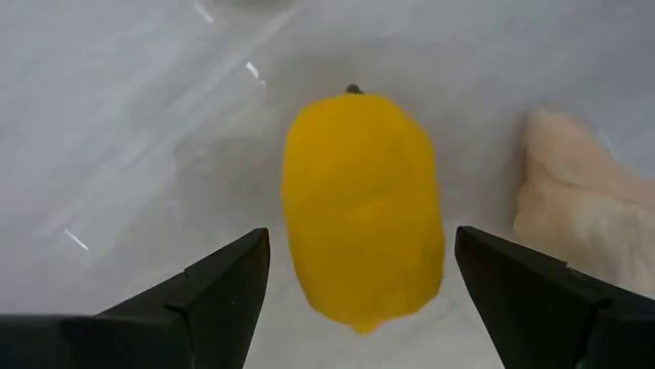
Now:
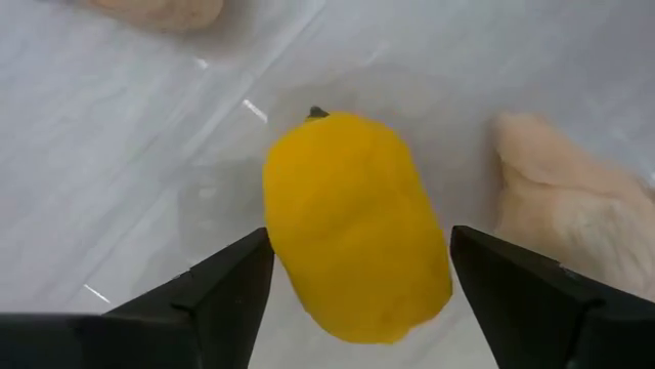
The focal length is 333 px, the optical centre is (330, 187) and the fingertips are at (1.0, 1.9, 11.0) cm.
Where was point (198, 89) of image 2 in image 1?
[201, 42]
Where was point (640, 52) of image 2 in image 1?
out of view
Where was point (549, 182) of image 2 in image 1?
[574, 183]
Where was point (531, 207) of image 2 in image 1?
[552, 205]
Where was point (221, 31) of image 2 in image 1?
out of view
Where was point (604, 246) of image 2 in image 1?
[621, 250]
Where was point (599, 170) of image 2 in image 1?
[625, 178]
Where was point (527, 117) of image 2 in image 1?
[561, 118]
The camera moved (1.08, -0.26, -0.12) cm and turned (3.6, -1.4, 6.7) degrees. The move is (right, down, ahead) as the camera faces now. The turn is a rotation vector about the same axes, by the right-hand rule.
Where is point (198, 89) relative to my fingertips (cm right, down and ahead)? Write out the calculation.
Same point in image 1: (201, 42)
Lens distortion: small
With the camera's turn undone = (201, 42) rotated by (-3.6, 1.4, -6.7) degrees = (199, 82)
Parallax in y = 82 − 89 = -7 px, too small to triangulate
Depth by eye ≈ 11.6 cm
Right of the camera = (x − centre x) × depth ÷ focal length = (198 − 330) × 11.6 ÷ 333 = -4.6 cm
Down from the camera = (y − centre y) × depth ÷ focal length = (89 − 187) × 11.6 ÷ 333 = -3.4 cm
From the fingertips = (right, down, depth) − fingertips = (-4.6, -3.4, 11.6) − (1.0, 1.9, 11.0) = (-5.6, -5.3, 0.6) cm
Between the fingers? no
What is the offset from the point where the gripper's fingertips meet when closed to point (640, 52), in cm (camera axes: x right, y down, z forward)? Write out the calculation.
Same point in image 1: out of view, so can't triangulate
Depth by eye ≈ 12.3 cm
Right of the camera ≈ 11.6 cm
Down from the camera ≈ -5.0 cm
From the fingertips = (right, down, depth) − fingertips = (11.6, -5.0, 12.3) − (1.0, 1.9, 11.0) = (10.6, -6.9, 1.3) cm
Between the fingers? no
